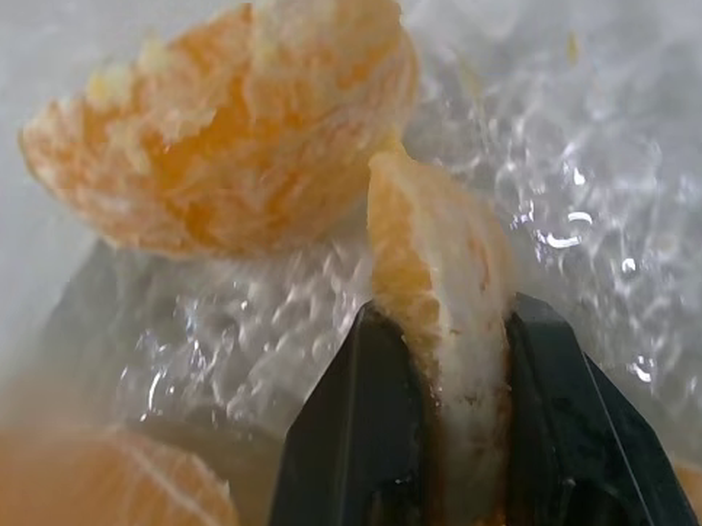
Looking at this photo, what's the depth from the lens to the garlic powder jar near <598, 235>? Not in this picture
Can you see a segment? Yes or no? Yes
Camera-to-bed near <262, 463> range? No bed in this image
